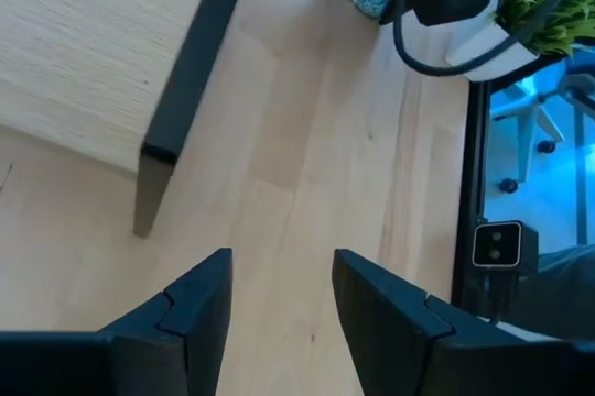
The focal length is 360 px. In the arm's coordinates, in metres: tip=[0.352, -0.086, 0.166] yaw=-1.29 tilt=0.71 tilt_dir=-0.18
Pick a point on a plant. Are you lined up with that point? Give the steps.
Plant: pixel (570, 28)
Where the gripper would land if lowered straight down: (180, 287)
Gap right in the image ≈ 0.316 m
Gap up in the image ≈ 0.227 m
Image right, in the arm's axes = (cos(yaw), sin(yaw)) = (cos(-1.29), sin(-1.29)) = (0.277, -0.961)
Image up, in the arm's axes = (-sin(yaw), cos(yaw)) = (0.961, 0.277)
Move = gap right × image right + gap up × image up = 0.316 × (0.277, -0.961) + 0.227 × (0.961, 0.277) = (0.306, -0.241) m
Target = tip + move = (0.352, -0.086) + (0.306, -0.241) = (0.658, -0.327) m
Length of the move = √(0.306² + (-0.241)²) = 0.390 m
Lined up (within 0.02 m)? 0.390 ≥ 0.02, so no
